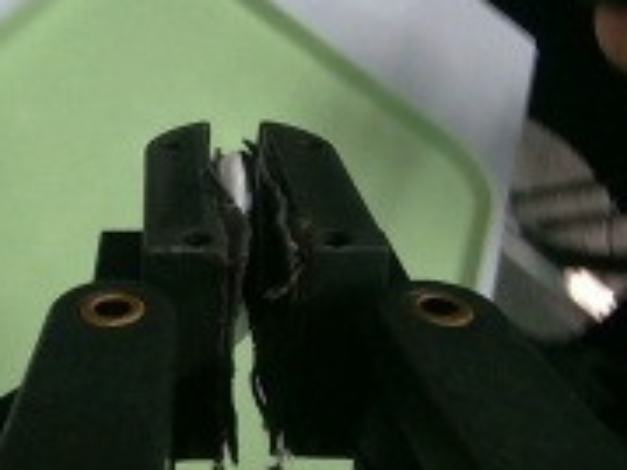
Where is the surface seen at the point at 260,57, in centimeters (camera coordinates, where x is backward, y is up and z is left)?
(-42.7, 10.0, 3.0)

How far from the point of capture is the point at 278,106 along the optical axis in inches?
16.35

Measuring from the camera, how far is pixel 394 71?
50.1 centimetres

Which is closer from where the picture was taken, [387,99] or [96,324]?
[96,324]

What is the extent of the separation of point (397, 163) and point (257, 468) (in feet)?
0.68

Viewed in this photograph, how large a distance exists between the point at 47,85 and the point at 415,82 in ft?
0.85

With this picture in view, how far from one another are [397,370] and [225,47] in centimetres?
36.7

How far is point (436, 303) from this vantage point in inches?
3.12

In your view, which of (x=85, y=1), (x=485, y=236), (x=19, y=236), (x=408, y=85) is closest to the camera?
(x=19, y=236)

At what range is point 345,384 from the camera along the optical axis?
85 millimetres

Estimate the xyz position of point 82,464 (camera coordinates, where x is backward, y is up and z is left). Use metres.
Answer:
(-0.052, -0.016, 0.016)

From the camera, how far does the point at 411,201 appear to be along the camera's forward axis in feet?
1.43

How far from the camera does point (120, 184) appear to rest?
0.33 meters

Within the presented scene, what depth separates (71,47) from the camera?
0.35m

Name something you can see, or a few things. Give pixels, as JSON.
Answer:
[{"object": "handle", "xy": [229, 177]}]

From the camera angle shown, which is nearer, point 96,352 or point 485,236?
point 96,352

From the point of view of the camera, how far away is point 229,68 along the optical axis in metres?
0.41

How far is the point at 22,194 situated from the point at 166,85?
0.349ft
